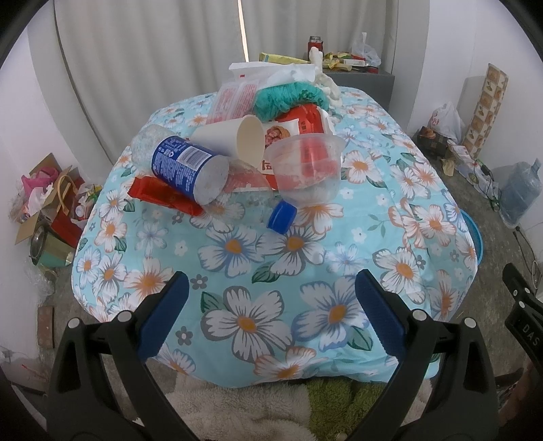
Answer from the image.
Question: For a person facing the camera, which one is on their right, the blue bottle cap at <281, 216> or the blue-labelled bottle at <185, 167>?
[A] the blue bottle cap [B] the blue-labelled bottle
Answer: B

Question: Filling the blank in 'the blue-labelled bottle at <185, 167> is to the ___ of the blue bottle cap at <281, 216>', which word makes it false, right or left?
[A] right [B] left
Answer: A

Question: Which is nearer to bumping into the top border of the picture: the white paper cup or the blue bottle cap at <281, 216>?
[A] the white paper cup [B] the blue bottle cap
Answer: A

